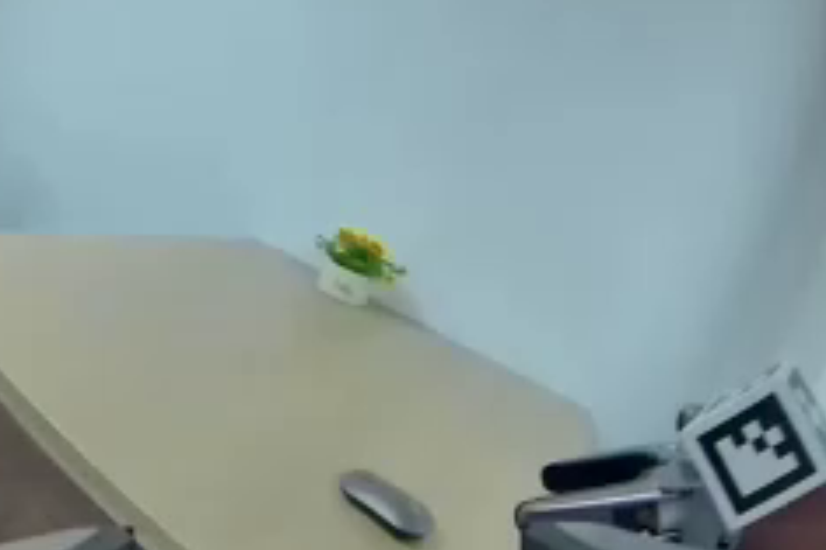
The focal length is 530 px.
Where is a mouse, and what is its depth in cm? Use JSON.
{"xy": [386, 502], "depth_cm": 52.3}
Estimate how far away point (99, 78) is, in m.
1.82
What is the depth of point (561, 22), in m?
1.14
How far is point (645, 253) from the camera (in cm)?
110.1
